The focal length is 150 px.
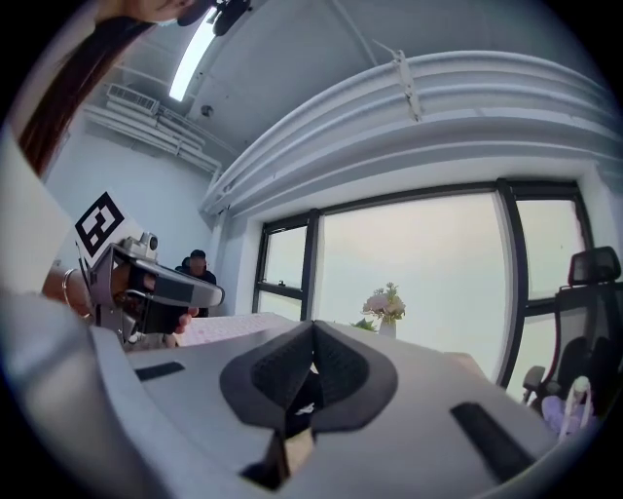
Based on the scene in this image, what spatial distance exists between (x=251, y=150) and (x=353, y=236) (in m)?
1.17

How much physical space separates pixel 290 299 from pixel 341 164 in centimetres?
145.9

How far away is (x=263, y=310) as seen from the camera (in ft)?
6.13

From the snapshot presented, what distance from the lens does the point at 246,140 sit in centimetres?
213.6

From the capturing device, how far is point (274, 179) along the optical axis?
141.3 centimetres

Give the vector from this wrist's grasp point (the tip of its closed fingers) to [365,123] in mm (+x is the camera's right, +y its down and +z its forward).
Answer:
(322, -834, 622)

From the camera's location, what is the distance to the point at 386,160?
895 mm

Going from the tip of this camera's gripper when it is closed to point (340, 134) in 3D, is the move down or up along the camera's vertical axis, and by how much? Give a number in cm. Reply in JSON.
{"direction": "up", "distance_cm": 81.7}

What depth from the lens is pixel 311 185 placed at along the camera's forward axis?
4.263ft

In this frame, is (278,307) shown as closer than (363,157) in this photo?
No

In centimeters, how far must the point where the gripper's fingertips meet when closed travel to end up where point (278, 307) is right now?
177.6

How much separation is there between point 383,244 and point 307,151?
961mm

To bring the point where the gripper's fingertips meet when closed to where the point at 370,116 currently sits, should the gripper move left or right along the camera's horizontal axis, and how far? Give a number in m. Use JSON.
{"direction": "right", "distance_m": 0.339}

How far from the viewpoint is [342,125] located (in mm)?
772

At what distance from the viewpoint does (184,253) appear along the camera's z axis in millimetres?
1928

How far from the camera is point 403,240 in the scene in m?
1.06

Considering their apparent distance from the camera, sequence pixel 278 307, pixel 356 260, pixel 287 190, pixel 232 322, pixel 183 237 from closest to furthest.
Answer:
pixel 232 322 → pixel 356 260 → pixel 287 190 → pixel 278 307 → pixel 183 237

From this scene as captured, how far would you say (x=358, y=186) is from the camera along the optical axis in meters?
1.09

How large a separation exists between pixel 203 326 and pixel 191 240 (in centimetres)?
209.3

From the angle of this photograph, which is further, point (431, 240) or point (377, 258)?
point (377, 258)

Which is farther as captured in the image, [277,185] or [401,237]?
[277,185]

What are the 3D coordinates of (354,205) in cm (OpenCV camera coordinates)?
(37.3, -40.3, 132.1)

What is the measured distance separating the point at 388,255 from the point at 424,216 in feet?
1.40

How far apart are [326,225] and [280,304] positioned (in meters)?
1.07

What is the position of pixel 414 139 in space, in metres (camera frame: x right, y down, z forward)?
(0.691, -0.755, 0.769)

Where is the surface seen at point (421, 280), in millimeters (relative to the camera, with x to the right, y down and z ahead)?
(780, 234, 922)

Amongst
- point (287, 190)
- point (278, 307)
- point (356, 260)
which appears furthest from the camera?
point (278, 307)
